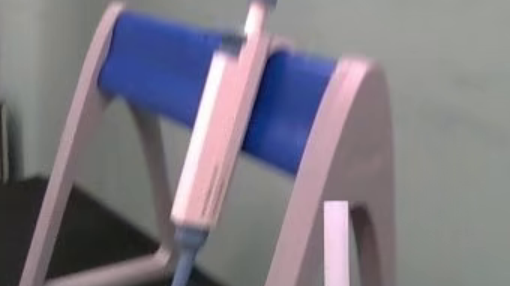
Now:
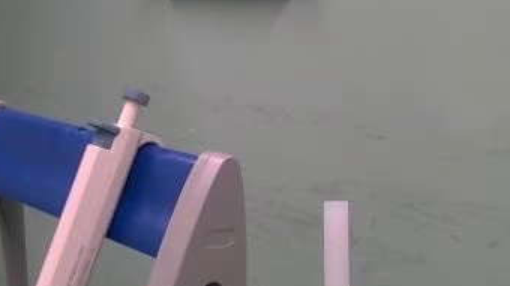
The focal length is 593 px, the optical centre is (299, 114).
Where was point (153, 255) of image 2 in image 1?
[293, 172]
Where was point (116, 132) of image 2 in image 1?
[243, 39]
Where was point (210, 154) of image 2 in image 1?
[350, 63]
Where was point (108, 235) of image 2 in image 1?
[244, 149]
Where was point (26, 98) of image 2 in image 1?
out of view
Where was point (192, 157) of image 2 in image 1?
[329, 66]
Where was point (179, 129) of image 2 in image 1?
[307, 20]
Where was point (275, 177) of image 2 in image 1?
[413, 69]
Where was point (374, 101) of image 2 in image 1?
out of view
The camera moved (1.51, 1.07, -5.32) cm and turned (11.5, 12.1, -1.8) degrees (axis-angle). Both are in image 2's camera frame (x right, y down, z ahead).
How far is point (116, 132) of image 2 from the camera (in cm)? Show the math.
In image 1: (243, 39)
Lens distortion: small
Corrected for the turn = (243, 39) rotated by (-11.5, -12.1, 1.8) degrees = (113, 154)
Disparity in y = 154 - 132 = 22 px
Pixels from centre = 154 - 114 = 40 px
Depth = (focal length * move down - pixels from centre * move ahead) / disparity = (593 * 1.07 - 40 * (-5.32)) / 22 = (634.51 - (-212.8)) / 22 = 847.31 / 22 = 38.5 cm
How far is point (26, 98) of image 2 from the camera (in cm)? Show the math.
In image 1: out of view, so can't triangulate
Depth: about 108.6 cm
